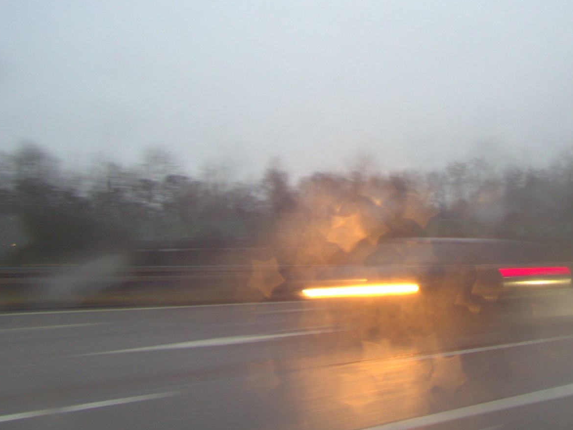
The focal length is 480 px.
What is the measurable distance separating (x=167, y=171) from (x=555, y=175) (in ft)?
104

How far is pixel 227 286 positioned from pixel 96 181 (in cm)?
3311

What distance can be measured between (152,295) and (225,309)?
197cm

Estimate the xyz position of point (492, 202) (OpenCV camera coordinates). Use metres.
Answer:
(17.14, -1.03, 38.53)

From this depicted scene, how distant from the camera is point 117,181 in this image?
129 ft

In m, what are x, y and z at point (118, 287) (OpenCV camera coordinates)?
(-3.41, 1.44, 10.31)

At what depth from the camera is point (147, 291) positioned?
1023 cm

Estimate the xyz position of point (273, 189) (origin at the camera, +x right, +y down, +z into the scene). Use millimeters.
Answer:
(-1104, -2119, 43381)

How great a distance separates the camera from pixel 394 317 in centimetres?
782

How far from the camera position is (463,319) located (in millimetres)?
7575

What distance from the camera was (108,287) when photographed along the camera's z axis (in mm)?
10410

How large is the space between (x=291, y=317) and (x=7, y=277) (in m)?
5.64

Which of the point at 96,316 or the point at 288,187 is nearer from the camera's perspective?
the point at 96,316

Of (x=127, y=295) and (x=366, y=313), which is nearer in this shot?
(x=366, y=313)

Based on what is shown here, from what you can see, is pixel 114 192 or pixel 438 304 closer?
pixel 438 304

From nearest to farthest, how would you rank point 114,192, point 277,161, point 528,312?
point 528,312 → point 114,192 → point 277,161

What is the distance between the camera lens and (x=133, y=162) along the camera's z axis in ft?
137

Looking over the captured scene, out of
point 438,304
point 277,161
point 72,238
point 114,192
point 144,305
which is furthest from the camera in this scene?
point 277,161

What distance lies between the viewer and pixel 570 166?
3469 centimetres

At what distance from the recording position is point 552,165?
36.8 metres

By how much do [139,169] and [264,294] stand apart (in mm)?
31973

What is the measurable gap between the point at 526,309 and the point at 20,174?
41.2 meters

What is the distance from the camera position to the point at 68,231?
26732 millimetres
